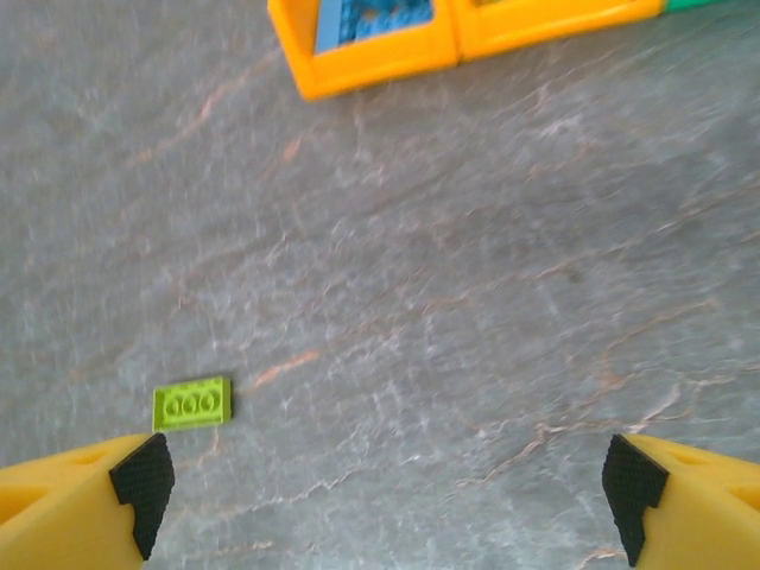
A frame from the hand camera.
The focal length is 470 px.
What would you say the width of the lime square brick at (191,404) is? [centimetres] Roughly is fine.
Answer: approx. 3 centimetres
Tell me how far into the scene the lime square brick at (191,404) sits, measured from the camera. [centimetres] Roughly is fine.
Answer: approx. 34 centimetres
